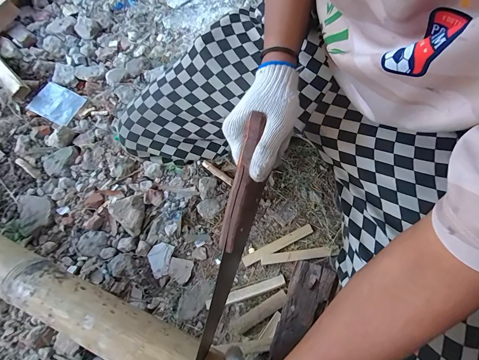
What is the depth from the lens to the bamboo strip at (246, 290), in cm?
57.8
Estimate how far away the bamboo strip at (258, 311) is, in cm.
55.4
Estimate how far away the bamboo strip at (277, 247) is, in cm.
61.4
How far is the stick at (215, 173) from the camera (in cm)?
70.5
